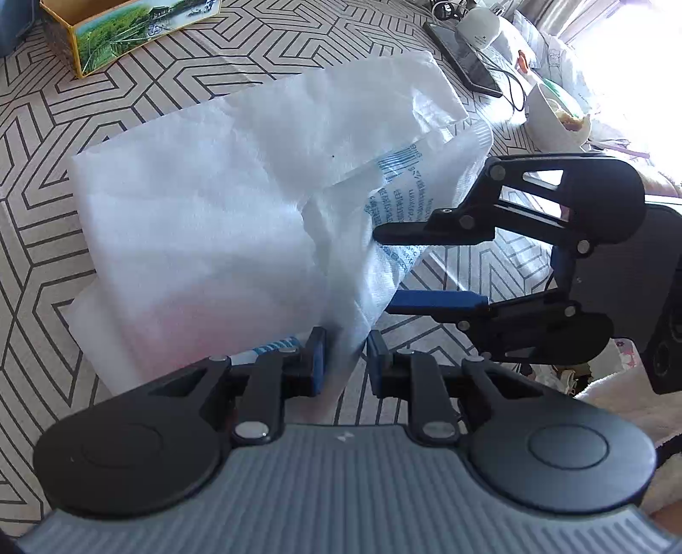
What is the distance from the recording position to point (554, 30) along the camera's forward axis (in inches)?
61.25

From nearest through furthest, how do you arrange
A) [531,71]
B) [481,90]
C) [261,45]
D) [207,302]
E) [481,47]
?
[207,302]
[261,45]
[481,90]
[481,47]
[531,71]

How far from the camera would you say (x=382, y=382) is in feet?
0.315

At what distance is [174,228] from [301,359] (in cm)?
10.8

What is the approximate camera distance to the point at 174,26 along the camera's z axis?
7.55 inches

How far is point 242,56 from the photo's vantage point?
0.226m

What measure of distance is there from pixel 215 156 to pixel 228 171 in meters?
0.014

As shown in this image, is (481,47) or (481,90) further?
(481,47)

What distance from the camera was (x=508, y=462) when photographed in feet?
0.147

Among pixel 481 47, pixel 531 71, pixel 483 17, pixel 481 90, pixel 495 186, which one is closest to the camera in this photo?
pixel 495 186

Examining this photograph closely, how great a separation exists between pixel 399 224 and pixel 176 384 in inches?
4.96

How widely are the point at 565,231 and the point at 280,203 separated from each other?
158mm

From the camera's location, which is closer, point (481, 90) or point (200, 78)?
point (200, 78)

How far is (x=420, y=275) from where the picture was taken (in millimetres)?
221

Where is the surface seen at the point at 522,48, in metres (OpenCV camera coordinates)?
(0.966, -1.155, 1.219)

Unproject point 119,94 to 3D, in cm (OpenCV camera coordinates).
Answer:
(-16.6, -12.4, 16.7)

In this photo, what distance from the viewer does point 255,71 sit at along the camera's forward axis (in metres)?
0.225

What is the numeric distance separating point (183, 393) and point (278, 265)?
10.2cm

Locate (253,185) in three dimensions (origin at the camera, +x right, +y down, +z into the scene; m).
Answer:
(-0.055, -0.048, 0.187)

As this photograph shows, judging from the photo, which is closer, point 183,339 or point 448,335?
point 183,339

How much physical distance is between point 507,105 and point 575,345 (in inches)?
17.45

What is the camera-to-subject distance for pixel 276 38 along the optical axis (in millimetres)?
252

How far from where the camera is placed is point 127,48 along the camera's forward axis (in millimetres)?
168
